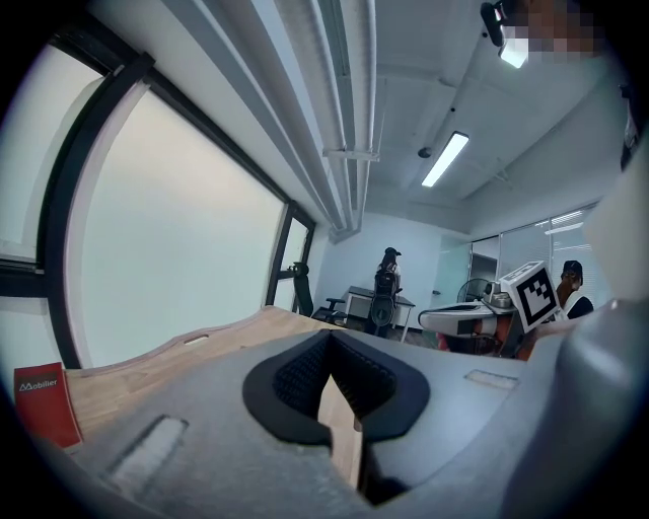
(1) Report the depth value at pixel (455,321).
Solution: approximately 0.15m
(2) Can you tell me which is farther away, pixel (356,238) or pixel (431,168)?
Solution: pixel (356,238)
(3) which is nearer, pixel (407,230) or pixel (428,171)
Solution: pixel (428,171)
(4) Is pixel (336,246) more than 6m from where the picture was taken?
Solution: no
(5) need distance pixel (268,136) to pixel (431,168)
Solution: approximately 2.23m
